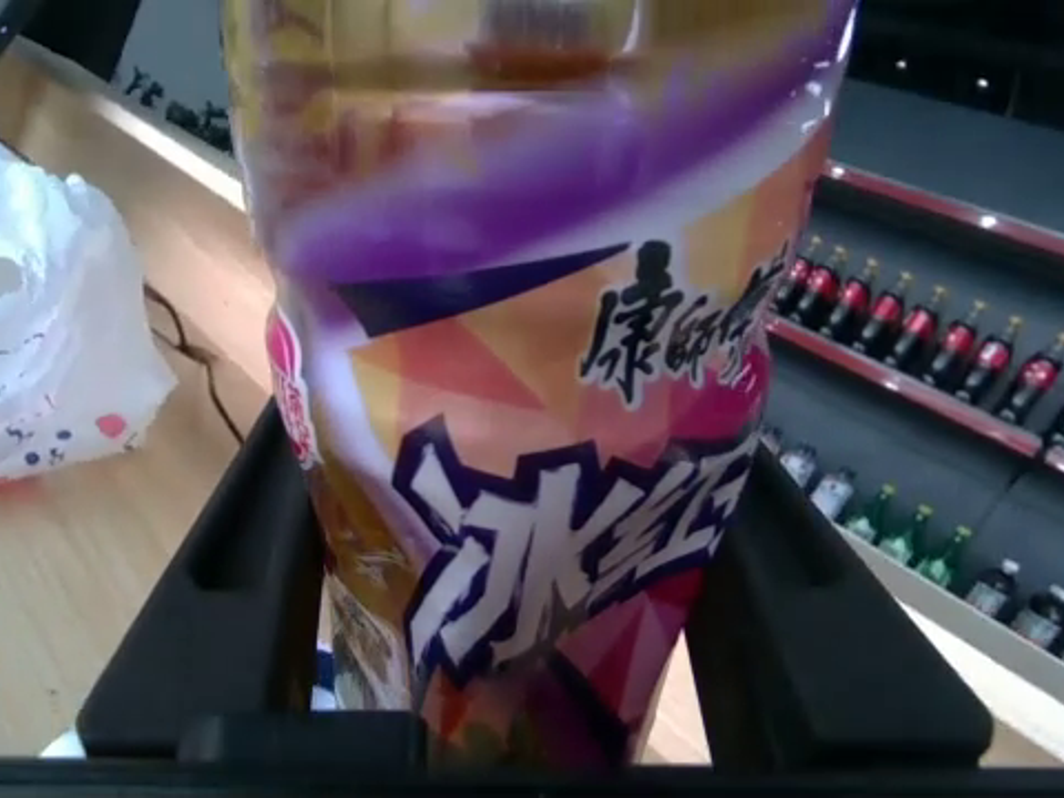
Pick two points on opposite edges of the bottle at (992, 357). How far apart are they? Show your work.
Actual size ≈ 20.5 cm
Opposite edges: (969, 403), (1015, 315)
Size in pixels = sqrt((1015 - 969)^2 + (403 - 315)^2) = 99 px
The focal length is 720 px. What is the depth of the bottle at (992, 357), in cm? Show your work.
Distance = focal length * actual size / size in pixels = 720 * 20.5 / 99 = 149.1 cm
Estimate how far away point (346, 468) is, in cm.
7.6
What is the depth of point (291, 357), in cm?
7.4
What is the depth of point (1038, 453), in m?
1.414
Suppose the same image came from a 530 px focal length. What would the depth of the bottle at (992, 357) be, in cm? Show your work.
Distance = focal length * actual size / size in pixels = 530 * 20.5 / 99 = 109.7 cm
